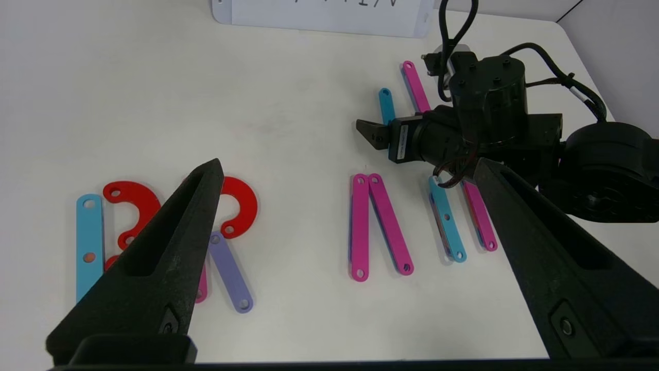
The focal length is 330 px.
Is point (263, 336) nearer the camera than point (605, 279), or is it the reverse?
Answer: point (605, 279)
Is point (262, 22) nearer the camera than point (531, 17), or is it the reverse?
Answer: point (262, 22)
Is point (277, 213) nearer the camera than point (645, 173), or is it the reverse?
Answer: point (645, 173)
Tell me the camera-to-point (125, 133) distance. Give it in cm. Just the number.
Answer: 35.3
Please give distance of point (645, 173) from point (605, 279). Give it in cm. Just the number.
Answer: 25.0
